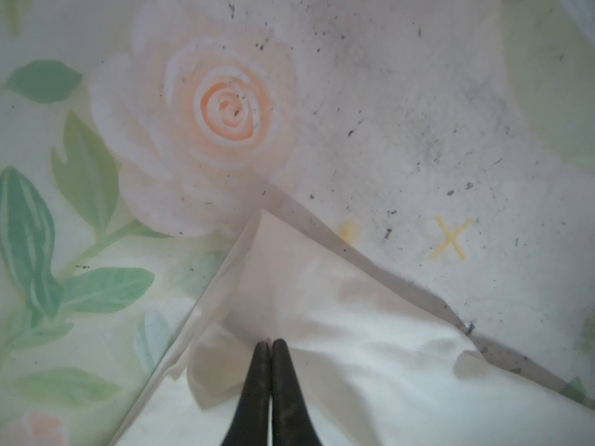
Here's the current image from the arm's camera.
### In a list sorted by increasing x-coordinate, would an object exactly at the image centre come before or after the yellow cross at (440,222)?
before

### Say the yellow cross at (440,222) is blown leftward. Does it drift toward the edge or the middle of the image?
the middle

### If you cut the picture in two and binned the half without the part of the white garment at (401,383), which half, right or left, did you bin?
left

